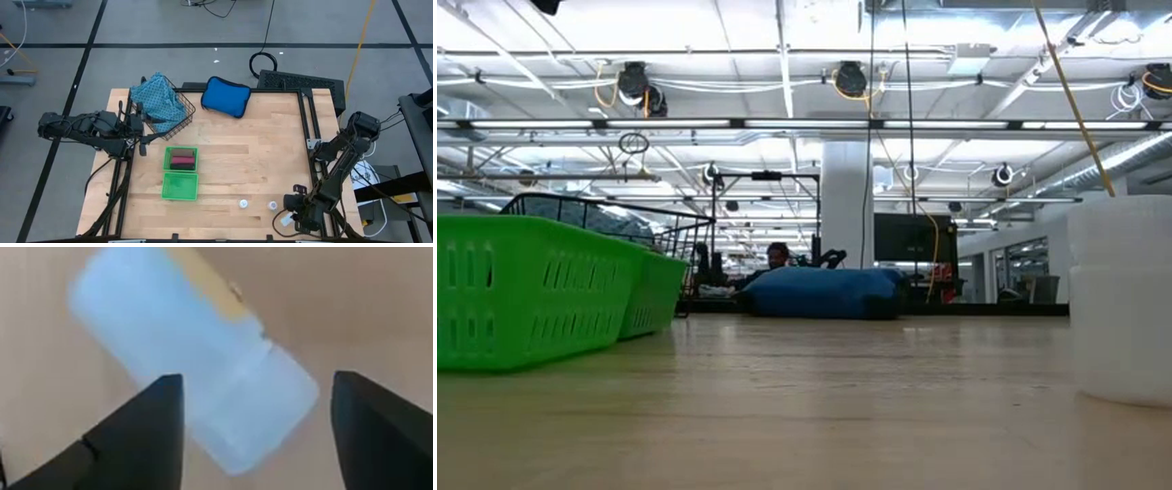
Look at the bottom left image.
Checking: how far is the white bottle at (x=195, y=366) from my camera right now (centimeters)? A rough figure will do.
12 cm.
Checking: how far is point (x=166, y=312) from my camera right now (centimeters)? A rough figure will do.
12 cm.
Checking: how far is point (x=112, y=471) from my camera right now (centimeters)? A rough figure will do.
7 cm.
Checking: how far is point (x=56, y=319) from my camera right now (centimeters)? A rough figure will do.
16 cm.
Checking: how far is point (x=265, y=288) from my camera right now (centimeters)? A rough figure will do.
14 cm.
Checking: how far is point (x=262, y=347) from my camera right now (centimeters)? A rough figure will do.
12 cm.
